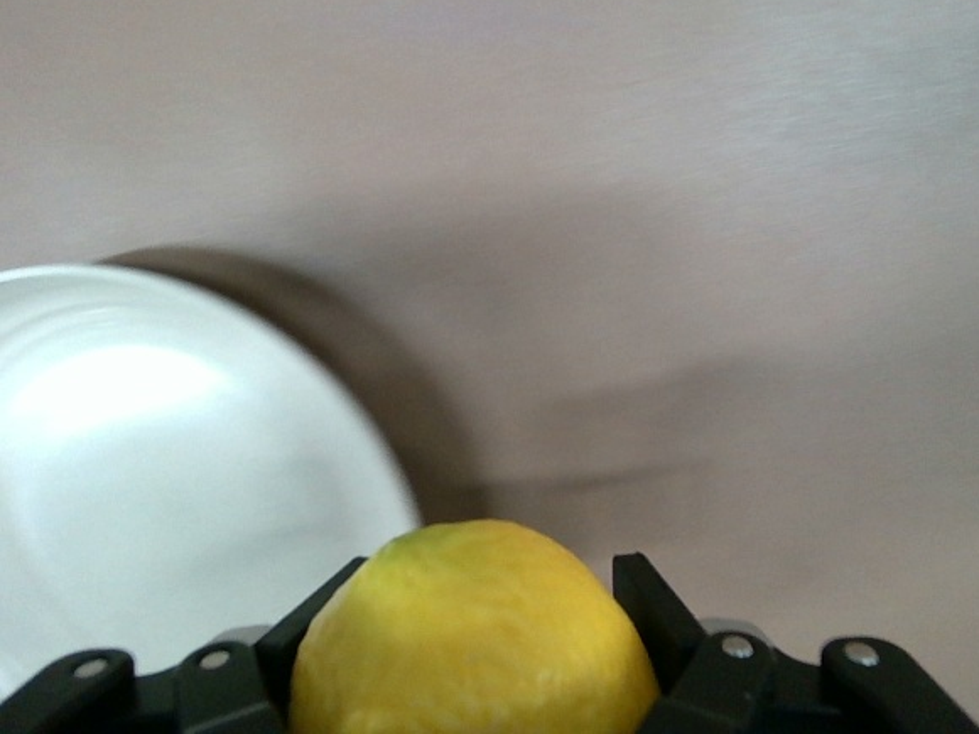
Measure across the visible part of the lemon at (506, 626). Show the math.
True span ≈ 5.5 cm
Endpoints: (311, 626), (632, 626)
Span in the image = 632 - 311 = 321 px
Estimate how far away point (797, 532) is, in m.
0.218
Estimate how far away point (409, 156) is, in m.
0.200
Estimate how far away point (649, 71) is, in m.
0.190
